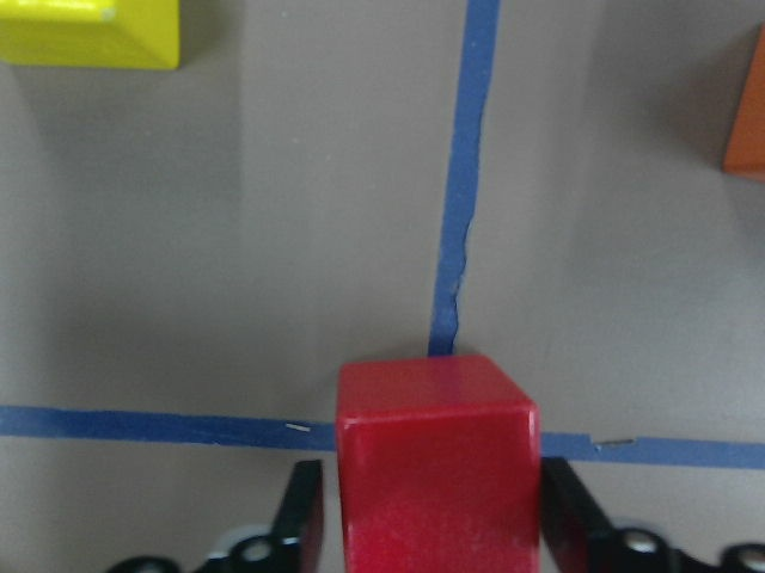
Image-frame vertical shift to point the fingers at the red block seen at (439, 432):
up
Image-frame vertical shift to point the fingers at the yellow cube seen at (43, 32):
up
left or right from the gripper to the yellow cube seen at (43, 32):
left
the yellow cube seen at (43, 32) depth (from camera) (centimeters):
12.2
